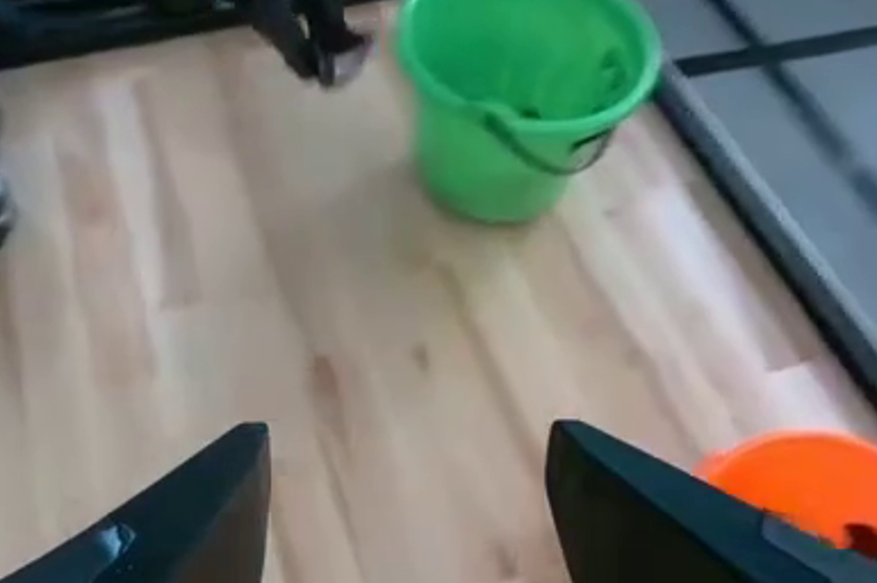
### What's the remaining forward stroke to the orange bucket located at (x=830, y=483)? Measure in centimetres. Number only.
22.8

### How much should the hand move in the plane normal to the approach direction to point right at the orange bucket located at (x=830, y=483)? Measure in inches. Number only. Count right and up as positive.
+9.0, -5.8

